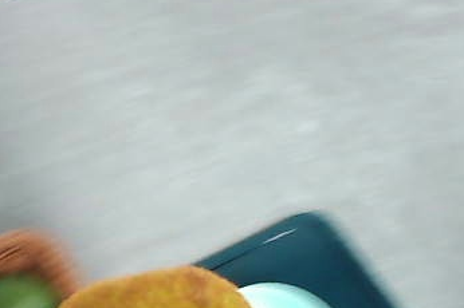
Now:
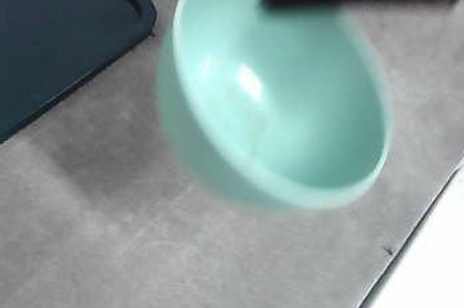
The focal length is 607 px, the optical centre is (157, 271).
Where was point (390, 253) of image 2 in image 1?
out of view
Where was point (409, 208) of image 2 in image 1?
out of view
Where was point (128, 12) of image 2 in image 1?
out of view
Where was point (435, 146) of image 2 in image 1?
out of view
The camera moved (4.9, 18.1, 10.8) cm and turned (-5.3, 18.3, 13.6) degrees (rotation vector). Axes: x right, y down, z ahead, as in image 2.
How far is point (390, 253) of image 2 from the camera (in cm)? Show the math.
In image 1: out of view, so can't triangulate
Depth by eye ≈ 46.3 cm
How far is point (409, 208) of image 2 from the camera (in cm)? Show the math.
In image 1: out of view, so can't triangulate
Depth by eye ≈ 48.9 cm
